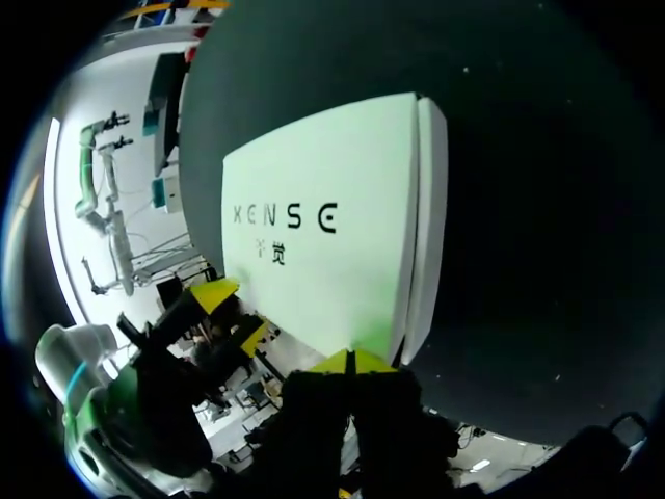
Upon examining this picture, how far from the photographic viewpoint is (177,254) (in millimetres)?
1385

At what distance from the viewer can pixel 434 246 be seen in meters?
0.10

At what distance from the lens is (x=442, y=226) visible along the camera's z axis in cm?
10.1

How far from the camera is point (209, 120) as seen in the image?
10.56 inches

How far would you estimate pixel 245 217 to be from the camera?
15.5 cm

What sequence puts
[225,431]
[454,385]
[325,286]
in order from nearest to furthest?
[325,286], [454,385], [225,431]

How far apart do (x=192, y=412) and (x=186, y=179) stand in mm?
564

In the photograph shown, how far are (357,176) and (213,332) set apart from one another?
111.22 inches

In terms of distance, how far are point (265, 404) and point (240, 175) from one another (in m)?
4.02

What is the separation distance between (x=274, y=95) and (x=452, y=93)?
0.563 feet

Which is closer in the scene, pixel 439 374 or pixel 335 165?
pixel 335 165

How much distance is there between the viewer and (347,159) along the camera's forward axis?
9.0cm

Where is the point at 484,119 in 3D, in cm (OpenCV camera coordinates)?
(7.4, -7.9, 7.9)

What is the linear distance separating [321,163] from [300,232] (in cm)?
4.0

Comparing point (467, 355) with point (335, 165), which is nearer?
point (335, 165)

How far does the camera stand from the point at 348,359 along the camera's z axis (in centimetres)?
10.0

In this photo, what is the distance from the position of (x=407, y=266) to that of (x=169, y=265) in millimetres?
1863

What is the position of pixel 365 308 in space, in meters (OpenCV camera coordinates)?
(0.009, 0.020, 0.102)

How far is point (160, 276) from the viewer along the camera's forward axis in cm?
138.3

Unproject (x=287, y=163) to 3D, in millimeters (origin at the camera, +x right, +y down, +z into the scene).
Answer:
(-35, -60, 114)

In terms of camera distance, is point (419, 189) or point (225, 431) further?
point (225, 431)

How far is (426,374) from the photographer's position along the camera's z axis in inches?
6.44

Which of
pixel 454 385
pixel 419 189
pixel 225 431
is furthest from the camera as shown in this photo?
pixel 225 431
